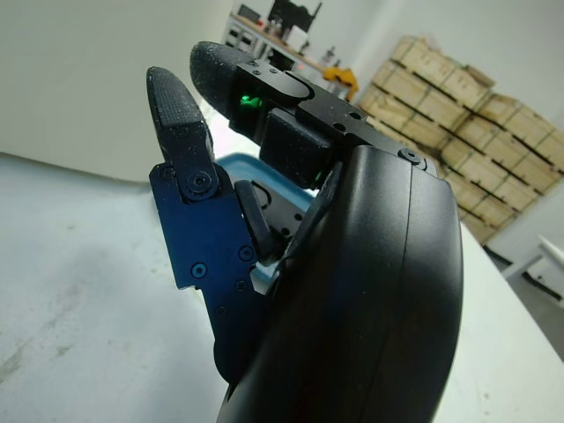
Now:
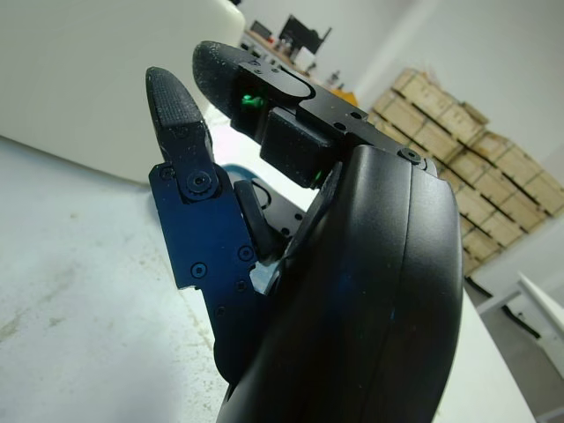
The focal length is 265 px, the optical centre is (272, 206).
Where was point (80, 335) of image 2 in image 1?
[93, 362]
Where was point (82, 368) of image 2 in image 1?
[99, 400]
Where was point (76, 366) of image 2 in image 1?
[92, 398]
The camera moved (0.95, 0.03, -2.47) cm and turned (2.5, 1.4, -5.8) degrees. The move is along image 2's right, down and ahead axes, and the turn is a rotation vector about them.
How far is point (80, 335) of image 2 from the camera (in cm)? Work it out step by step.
In image 1: (93, 362)
Lens distortion: small
Corrected for the turn = (93, 362) rotated by (-2.5, -1.4, 5.8) degrees = (62, 361)
Parallax in y = 361 - 335 = 26 px
Pixels from centre = 361 - 206 = 155 px
Depth = (focal length × move down - pixels from centre × move ahead) / parallax = (265 × 0.03 - 155 × (-2.47)) / 26 = (7.95 - (-382.85)) / 26 = 390.8 / 26 = 15.0 cm
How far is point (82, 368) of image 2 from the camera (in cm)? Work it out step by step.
In image 1: (99, 400)
Lens distortion: small
Corrected for the turn = (99, 400) rotated by (-2.5, -1.4, 5.8) degrees = (63, 402)
Parallax in y = 402 - 368 = 34 px
Pixels from centre = 402 - 206 = 196 px
Depth = (focal length × move down - pixels from centre × move ahead) / parallax = (265 × 0.03 - 196 × (-2.47)) / 34 = (7.95 - (-484.12)) / 34 = 492.07 / 34 = 14.5 cm
